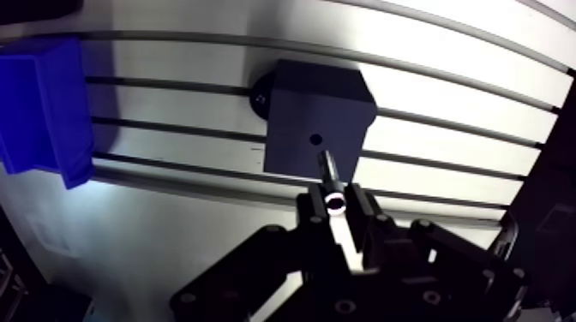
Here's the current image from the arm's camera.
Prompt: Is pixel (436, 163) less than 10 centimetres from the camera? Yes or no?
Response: no

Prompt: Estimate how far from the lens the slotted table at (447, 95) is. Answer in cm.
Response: 28.5

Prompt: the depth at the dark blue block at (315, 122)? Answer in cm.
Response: 23.8

